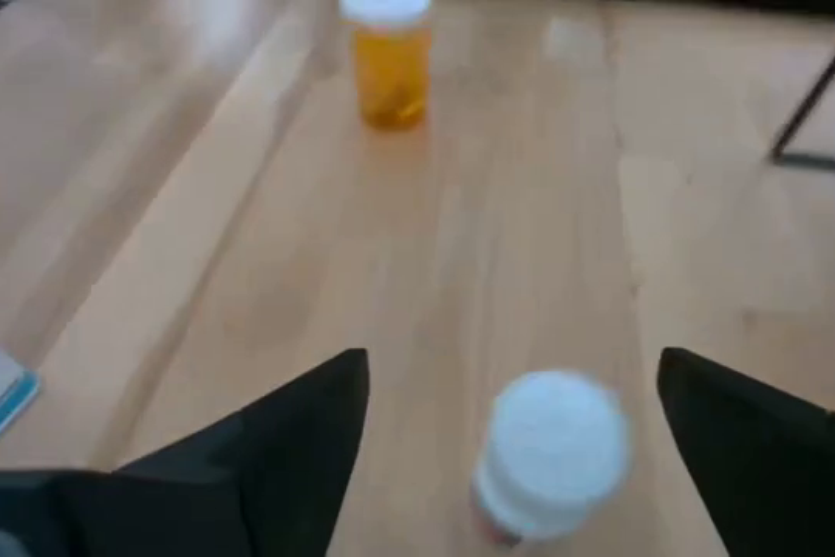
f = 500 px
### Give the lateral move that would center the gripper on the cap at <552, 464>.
Right by 0.9 cm

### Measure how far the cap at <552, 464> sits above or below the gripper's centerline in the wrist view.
Down by 2.1 cm

